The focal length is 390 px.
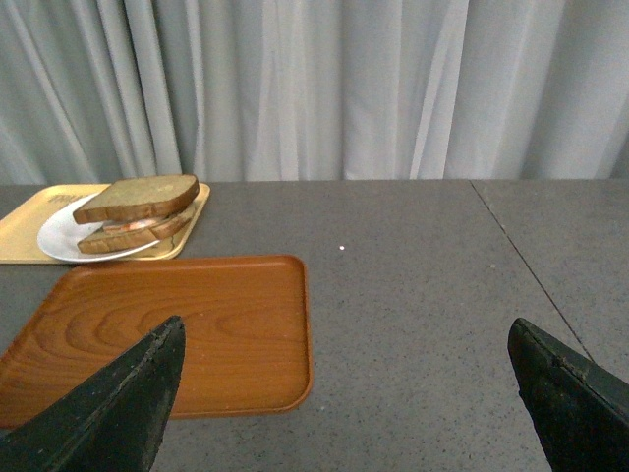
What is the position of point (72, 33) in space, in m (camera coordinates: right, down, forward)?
(-0.379, -0.323, 0.605)

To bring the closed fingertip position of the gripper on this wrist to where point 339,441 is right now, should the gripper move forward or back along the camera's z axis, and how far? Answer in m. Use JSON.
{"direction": "forward", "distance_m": 0.221}

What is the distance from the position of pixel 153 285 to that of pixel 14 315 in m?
0.15

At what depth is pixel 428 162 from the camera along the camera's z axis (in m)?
0.70

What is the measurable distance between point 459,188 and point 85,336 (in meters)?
0.61

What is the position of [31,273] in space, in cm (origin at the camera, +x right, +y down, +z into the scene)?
(-37.6, 4.4, 51.5)

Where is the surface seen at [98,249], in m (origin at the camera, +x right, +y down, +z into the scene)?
(-0.278, 0.011, 0.499)

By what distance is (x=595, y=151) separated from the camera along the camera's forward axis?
2.245 ft

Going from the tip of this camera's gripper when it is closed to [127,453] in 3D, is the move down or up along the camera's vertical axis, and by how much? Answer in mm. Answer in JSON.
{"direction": "down", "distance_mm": 19}

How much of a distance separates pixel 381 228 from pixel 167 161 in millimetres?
411

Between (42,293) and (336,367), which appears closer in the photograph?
(336,367)

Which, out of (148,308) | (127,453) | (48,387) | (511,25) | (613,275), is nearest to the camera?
(127,453)

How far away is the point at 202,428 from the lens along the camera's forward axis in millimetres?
332

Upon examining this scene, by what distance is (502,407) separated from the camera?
344mm

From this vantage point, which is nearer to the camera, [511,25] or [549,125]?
[511,25]

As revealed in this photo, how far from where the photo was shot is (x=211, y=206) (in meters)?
0.66

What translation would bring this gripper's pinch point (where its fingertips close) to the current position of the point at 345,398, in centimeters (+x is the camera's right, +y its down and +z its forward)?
(2.0, 12.1, 25.3)

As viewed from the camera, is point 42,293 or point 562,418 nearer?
point 562,418

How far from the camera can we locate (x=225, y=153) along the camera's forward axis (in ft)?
2.37

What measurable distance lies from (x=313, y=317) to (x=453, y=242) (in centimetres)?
24.9

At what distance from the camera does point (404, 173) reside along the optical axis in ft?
2.36

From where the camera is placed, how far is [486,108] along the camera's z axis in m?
0.64

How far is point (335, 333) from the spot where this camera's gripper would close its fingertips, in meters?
0.33

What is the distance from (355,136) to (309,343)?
15.93 inches

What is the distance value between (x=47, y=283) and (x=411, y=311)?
1.495ft

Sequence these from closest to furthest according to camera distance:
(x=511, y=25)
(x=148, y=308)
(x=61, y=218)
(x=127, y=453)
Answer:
(x=127, y=453) → (x=148, y=308) → (x=511, y=25) → (x=61, y=218)

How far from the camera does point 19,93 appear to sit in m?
0.67
